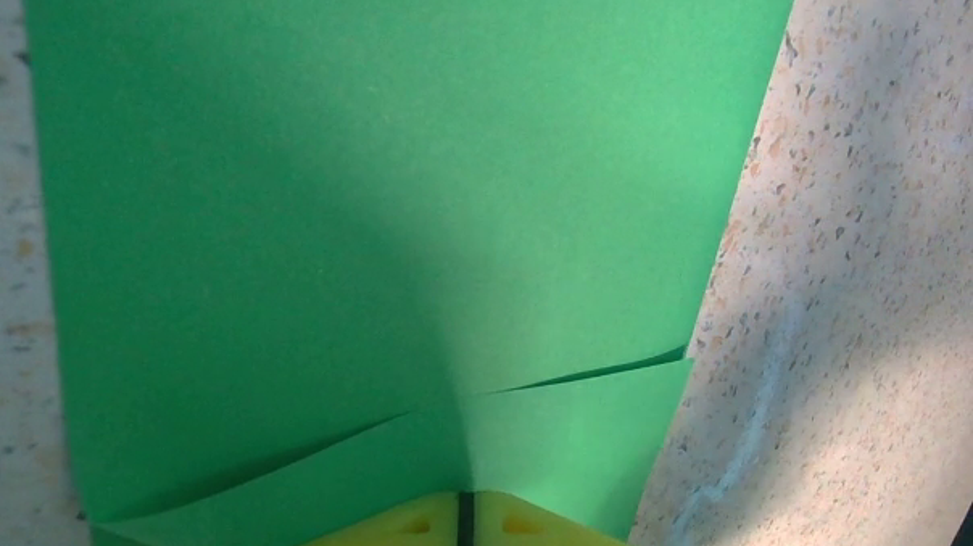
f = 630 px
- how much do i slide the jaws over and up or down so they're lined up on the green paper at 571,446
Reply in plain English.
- Move the gripper 1.8cm right and 0.1cm up.
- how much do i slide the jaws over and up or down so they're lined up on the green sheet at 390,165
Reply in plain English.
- Move the gripper 0.9cm left and 5.4cm up.
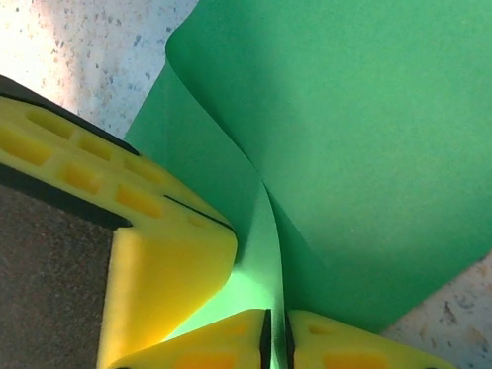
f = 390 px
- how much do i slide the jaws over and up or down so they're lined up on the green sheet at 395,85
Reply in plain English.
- Move the gripper 2.4cm right and 5.5cm up.
